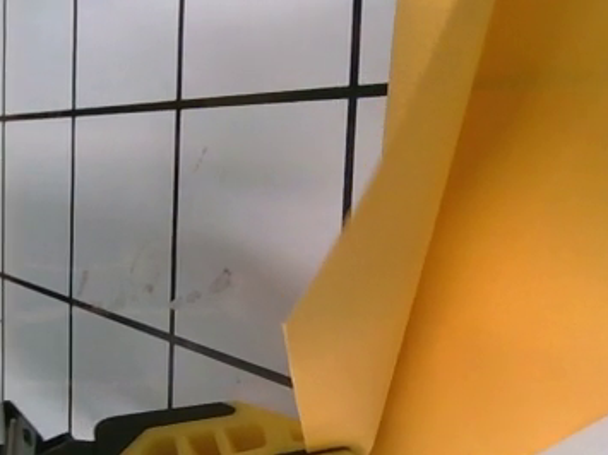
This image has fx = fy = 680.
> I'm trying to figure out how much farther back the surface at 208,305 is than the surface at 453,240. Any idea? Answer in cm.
9
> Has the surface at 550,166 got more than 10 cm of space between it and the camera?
yes
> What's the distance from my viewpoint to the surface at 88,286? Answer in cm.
35
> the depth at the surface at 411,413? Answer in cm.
20
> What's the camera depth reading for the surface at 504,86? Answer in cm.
17
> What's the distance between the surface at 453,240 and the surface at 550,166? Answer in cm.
3
